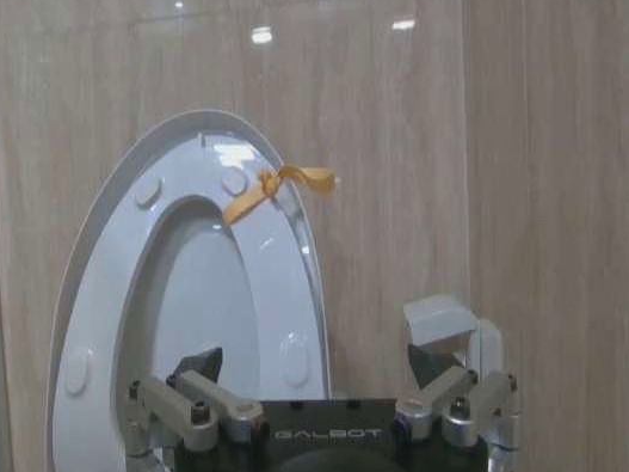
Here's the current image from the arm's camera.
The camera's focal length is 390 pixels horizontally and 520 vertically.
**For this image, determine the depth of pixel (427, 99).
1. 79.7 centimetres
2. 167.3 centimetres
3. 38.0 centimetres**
1.

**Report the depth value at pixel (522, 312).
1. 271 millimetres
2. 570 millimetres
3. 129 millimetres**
2.

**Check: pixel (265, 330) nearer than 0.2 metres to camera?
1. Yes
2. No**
2.

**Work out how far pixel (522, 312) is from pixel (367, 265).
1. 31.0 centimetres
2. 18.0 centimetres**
1.

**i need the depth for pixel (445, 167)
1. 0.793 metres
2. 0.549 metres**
1.

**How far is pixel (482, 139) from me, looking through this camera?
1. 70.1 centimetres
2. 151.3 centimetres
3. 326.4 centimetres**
1.

